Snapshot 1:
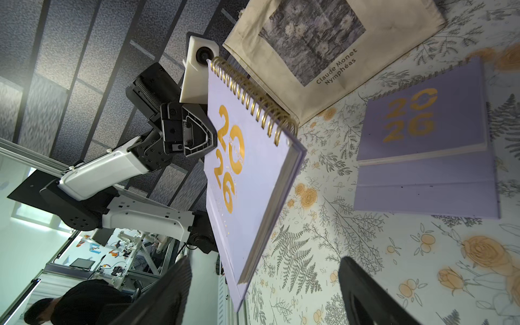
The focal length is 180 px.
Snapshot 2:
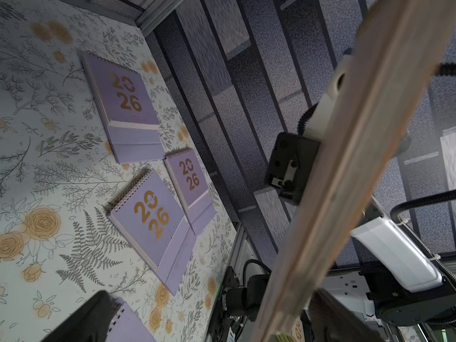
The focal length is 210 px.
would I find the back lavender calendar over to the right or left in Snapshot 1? right
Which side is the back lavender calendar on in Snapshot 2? left
